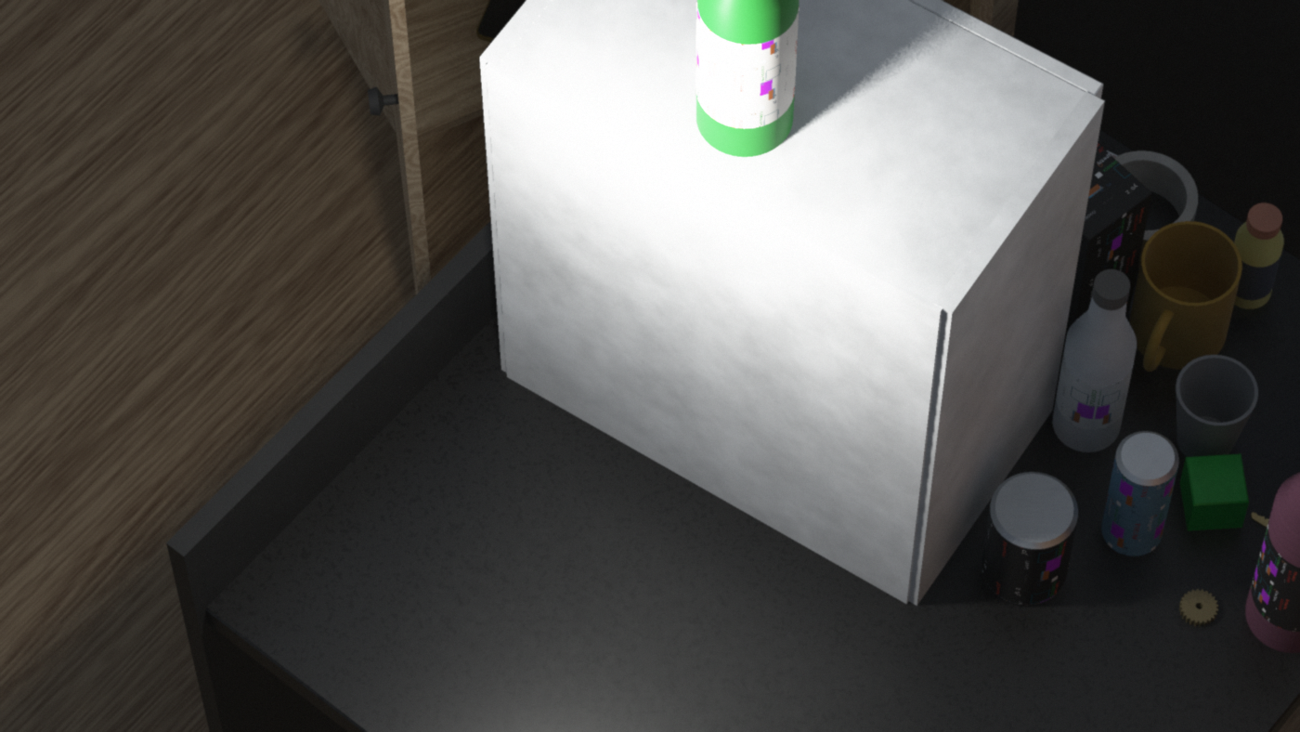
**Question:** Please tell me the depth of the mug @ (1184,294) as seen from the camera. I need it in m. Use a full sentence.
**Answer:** The mug @ (1184,294) has a depth from the camera of 3.56 m.

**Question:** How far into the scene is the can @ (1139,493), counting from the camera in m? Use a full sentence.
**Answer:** From where the picture was taken, the can @ (1139,493) is about 3.33 m away.

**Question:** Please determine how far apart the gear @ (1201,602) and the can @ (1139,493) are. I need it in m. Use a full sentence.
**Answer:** In the real scene, the gear @ (1201,602) and the can @ (1139,493) are separated by 0.13 m, point to point.

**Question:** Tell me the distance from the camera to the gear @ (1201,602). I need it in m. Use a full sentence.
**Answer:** The depth at the gear @ (1201,602) is 3.39 m.

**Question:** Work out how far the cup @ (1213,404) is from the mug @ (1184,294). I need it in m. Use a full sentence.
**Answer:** In the real scene, the cup @ (1213,404) and the mug @ (1184,294) are separated by 0.13 m, point to point.

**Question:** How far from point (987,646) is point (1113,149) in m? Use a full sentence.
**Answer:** Taking depth into account, point (1113,149) and point (987,646) are 0.53 m apart.

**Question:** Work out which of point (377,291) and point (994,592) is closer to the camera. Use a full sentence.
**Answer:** When point (377,291) and point (994,592) are compared by distance to the camera, the closer is point (994,592).

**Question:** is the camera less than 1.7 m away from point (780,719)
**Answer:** no

